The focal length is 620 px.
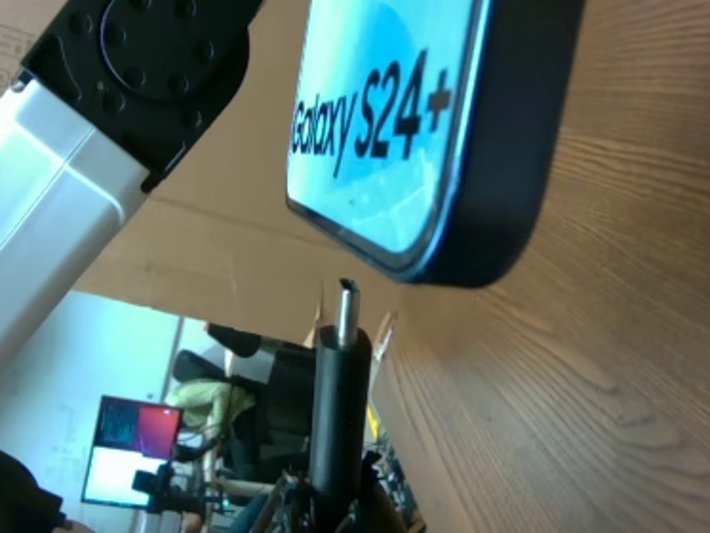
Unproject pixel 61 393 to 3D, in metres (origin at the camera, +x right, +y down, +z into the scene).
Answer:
(-1.622, 0.701, 3.371)

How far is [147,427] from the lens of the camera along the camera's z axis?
2.284 metres

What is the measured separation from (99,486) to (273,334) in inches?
72.31

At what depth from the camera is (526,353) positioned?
0.548m

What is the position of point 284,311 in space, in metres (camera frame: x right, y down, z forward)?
(-0.097, 0.062, 0.847)

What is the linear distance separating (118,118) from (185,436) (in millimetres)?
2369

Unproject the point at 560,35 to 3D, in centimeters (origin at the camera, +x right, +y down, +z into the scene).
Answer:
(1.4, -1.6, 4.4)

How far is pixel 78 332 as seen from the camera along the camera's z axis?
338.1 cm

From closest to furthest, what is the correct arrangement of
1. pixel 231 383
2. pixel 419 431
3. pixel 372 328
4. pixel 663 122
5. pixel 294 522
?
1. pixel 294 522
2. pixel 663 122
3. pixel 419 431
4. pixel 372 328
5. pixel 231 383

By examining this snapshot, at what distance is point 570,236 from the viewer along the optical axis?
1.740 feet

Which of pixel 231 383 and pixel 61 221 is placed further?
pixel 231 383

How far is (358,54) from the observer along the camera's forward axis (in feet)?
0.246

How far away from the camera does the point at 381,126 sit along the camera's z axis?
62mm

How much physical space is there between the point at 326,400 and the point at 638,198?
0.434m

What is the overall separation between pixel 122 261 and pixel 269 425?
8.318ft

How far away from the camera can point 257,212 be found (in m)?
0.822

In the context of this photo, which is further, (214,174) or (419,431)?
(214,174)

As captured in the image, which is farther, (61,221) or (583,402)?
(583,402)

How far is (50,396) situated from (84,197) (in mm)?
3606

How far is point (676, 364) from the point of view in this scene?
0.387 meters

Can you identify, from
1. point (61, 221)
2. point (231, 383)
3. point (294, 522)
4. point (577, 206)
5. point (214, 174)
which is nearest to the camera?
point (294, 522)

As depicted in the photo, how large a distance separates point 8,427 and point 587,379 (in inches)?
142.19

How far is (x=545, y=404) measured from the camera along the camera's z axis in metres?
0.503
